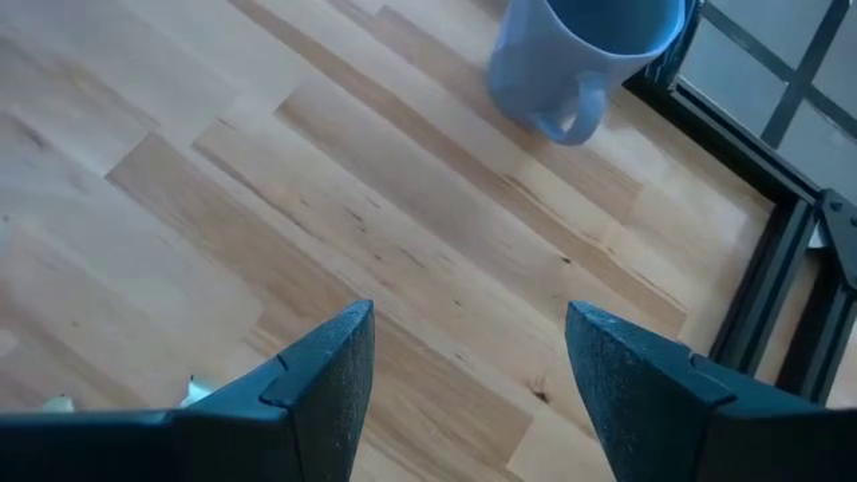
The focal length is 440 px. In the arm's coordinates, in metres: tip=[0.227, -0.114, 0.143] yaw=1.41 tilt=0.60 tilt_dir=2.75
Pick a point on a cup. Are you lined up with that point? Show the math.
Cup: at (576, 44)
Where the gripper would land if it went straight down: (411, 329)
Gap right in the image ≈ 0.068 m
Gap up in the image ≈ 0.135 m
Image right, in the arm's axes = (cos(yaw), sin(yaw)) = (cos(1.41), sin(1.41)) = (0.160, 0.987)
Image up, in the arm's axes = (-sin(yaw), cos(yaw)) = (-0.987, 0.160)
Move = gap right · image right + gap up · image up = 0.068 · (0.160, 0.987) + 0.135 · (-0.987, 0.160) = (-0.122, 0.089) m
New position = tip + move = (0.227, -0.114) + (-0.122, 0.089) = (0.105, -0.025) m
Distance to move = √((-0.122)² + 0.089²) = 0.151 m
Lined up (within 0.02 m)? 0.151 ≥ 0.02, so no
